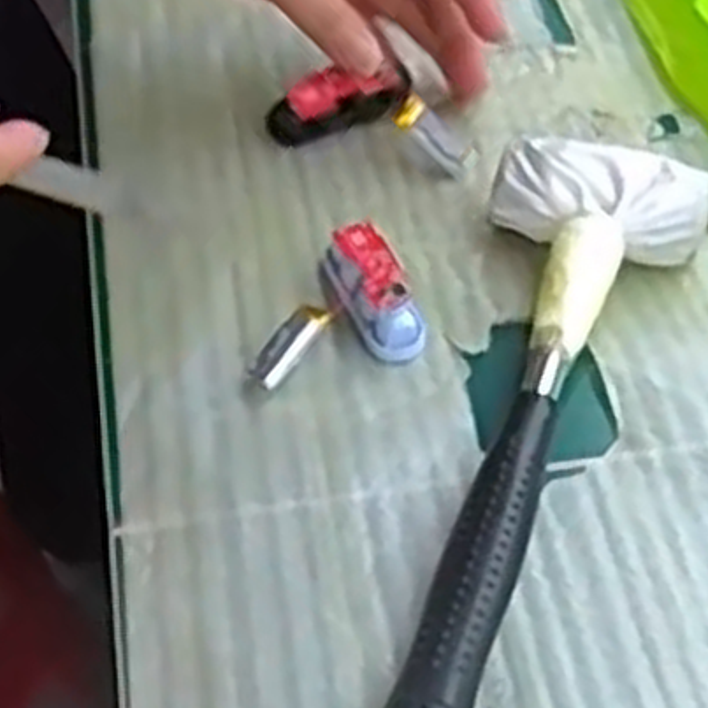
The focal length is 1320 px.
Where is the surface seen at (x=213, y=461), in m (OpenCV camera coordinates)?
(-0.047, 0.036, 0.440)

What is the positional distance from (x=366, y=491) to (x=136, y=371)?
0.328ft

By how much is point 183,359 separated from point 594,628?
0.575 ft

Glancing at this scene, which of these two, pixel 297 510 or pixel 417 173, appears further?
pixel 417 173

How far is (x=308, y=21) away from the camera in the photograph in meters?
0.529

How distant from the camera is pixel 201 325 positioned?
0.484 meters

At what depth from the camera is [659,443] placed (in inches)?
17.48

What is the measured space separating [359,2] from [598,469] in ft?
0.787

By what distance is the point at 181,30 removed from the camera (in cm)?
60.5

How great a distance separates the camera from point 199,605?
0.403 metres

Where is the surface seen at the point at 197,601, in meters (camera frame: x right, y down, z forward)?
(-0.049, 0.077, 0.404)

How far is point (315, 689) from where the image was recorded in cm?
38.0

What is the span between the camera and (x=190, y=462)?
44.0 cm

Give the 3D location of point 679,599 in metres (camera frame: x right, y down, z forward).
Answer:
(0.101, 0.076, 0.405)

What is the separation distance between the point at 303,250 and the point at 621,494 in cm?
16.1

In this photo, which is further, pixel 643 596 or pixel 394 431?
pixel 394 431

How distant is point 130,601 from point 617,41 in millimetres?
344

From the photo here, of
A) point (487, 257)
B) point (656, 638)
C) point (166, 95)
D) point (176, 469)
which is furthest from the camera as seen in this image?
point (166, 95)

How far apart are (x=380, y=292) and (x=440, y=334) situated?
2.6cm

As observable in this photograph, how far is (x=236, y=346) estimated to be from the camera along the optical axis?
47.5 cm

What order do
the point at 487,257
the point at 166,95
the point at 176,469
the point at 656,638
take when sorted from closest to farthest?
the point at 656,638
the point at 176,469
the point at 487,257
the point at 166,95

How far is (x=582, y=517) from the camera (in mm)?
426
